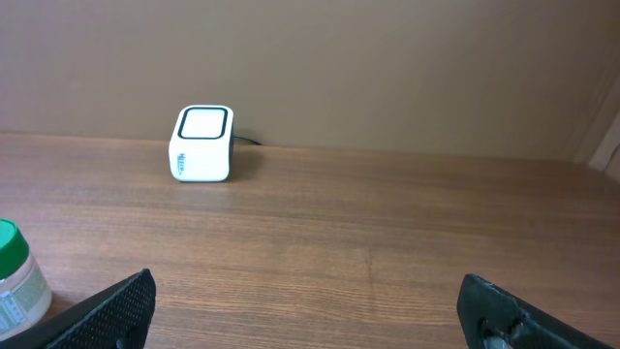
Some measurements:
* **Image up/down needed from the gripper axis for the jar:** down
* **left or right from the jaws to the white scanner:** left
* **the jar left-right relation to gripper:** left
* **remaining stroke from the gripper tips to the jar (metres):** 0.106
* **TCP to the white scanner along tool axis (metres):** 0.384
